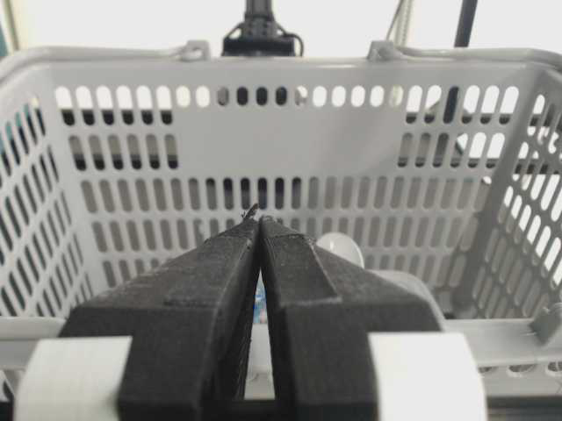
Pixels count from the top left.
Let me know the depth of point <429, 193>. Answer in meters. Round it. 0.54 meters
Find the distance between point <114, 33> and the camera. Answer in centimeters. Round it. 108 centimeters
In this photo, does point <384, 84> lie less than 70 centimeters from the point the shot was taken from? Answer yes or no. Yes
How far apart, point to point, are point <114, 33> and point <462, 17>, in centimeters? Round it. 65 centimeters
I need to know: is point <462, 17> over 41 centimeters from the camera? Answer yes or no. Yes
